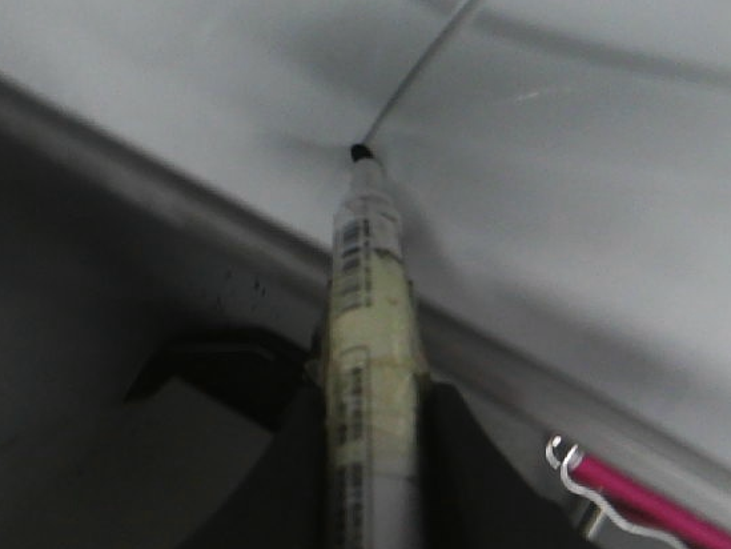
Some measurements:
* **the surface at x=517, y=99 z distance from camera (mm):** 131
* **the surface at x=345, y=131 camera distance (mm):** 153
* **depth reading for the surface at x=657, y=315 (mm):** 148
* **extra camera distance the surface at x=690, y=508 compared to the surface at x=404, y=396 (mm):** 70
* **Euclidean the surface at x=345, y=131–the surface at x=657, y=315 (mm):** 83
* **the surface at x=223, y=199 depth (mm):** 183
